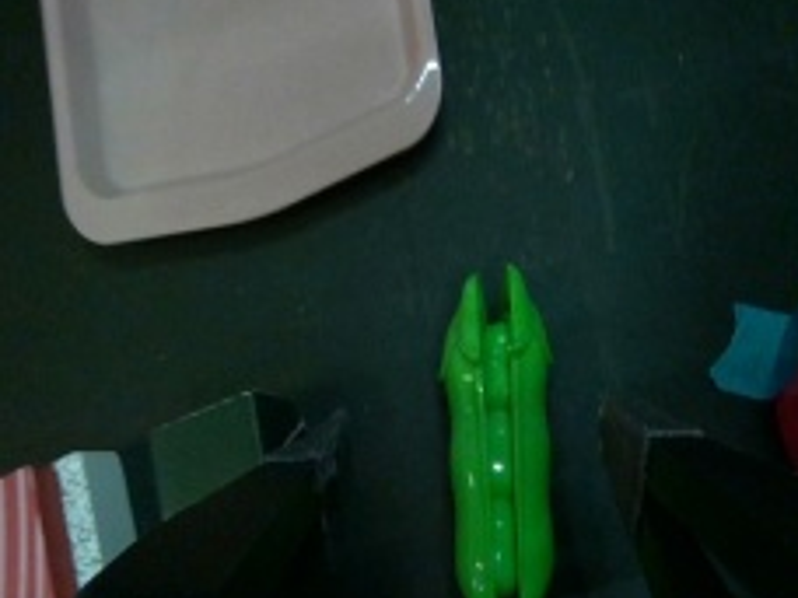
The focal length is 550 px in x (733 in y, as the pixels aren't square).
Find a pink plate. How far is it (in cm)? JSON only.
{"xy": [211, 61], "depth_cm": 22.1}
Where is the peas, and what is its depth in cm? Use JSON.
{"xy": [498, 480], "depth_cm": 17.2}
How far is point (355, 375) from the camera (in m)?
0.207
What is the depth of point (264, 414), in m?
0.177
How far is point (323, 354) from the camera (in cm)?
20.9
